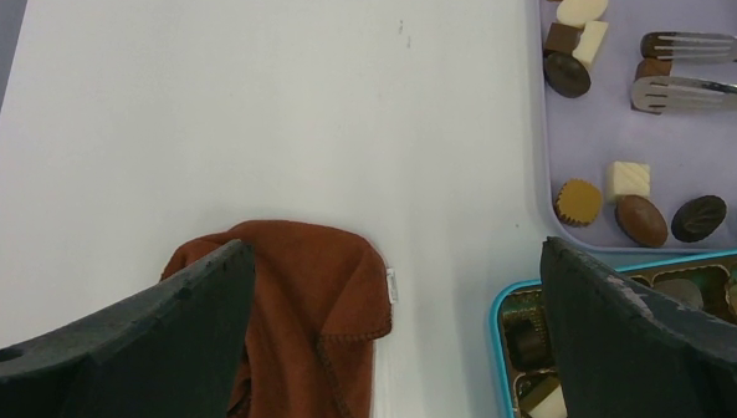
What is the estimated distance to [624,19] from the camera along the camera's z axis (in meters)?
0.386

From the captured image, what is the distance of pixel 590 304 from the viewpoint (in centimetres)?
10.6

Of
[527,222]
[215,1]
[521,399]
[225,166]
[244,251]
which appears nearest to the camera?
[244,251]

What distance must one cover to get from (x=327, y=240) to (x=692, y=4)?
32.4 centimetres

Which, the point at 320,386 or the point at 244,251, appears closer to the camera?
the point at 244,251

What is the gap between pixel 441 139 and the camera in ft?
1.255

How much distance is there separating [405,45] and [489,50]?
0.210 feet

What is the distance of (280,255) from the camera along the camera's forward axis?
1.209 feet

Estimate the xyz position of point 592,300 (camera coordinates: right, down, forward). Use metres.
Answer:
(0.045, 0.018, 0.106)

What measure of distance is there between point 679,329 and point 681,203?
30.7 cm

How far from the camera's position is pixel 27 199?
0.420 m

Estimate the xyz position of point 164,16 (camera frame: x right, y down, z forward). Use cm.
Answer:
(-17.0, -16.1, 45.1)

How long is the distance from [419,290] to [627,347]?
26.8cm

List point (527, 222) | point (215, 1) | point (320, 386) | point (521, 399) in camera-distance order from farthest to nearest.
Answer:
point (215, 1) > point (527, 222) > point (320, 386) > point (521, 399)

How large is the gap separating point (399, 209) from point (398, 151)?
0.044 meters

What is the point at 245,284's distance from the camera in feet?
0.461

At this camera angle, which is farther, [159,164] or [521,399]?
[159,164]

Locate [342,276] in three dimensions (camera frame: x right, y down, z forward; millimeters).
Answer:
(-16, 44, 358)

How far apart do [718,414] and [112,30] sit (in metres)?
0.500

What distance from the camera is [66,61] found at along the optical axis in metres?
0.452

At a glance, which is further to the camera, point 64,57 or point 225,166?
point 64,57

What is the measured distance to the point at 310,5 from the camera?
1.419ft

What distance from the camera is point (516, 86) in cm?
38.6
